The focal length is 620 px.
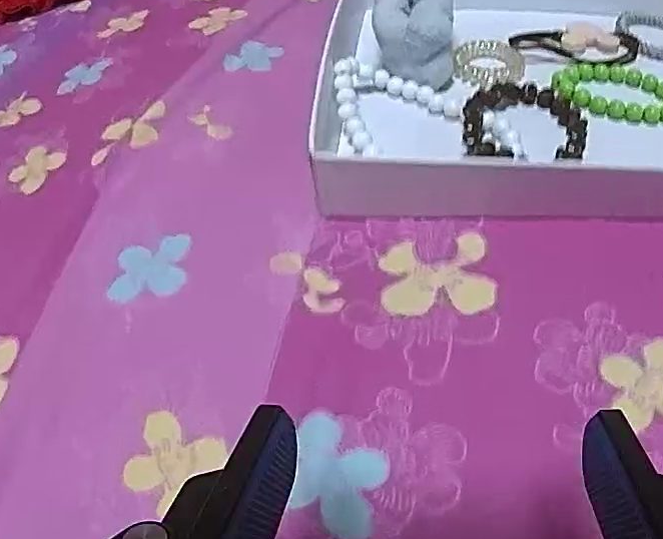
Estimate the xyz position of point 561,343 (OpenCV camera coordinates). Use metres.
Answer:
(0.080, 0.026, 0.204)

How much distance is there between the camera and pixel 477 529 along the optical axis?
0.165 meters

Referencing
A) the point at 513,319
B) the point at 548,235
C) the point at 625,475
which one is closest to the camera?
the point at 625,475

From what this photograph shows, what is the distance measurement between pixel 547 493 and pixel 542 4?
1.058 ft

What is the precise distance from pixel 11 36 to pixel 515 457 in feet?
1.646

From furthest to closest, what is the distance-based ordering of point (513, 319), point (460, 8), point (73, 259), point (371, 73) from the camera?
point (460, 8) > point (371, 73) > point (73, 259) > point (513, 319)

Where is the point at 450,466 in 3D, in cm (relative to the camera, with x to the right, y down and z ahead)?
(3.5, 6.0, 18.0)

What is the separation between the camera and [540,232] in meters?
0.239

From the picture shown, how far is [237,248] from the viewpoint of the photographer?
25.3 centimetres

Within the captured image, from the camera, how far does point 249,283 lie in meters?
0.240

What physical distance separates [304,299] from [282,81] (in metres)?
0.157

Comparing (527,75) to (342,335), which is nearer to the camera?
(342,335)

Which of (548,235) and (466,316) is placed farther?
(548,235)

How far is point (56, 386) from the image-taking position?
218mm

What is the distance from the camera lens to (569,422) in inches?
7.22

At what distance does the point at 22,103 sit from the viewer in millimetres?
369

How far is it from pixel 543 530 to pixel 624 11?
346 millimetres

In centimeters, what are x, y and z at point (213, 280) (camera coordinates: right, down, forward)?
(-4.7, 0.4, 24.4)

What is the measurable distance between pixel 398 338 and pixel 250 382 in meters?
0.054

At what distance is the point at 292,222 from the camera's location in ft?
0.851

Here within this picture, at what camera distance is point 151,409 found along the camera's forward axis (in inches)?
8.16

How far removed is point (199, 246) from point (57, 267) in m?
0.069

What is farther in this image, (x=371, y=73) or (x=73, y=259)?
(x=371, y=73)
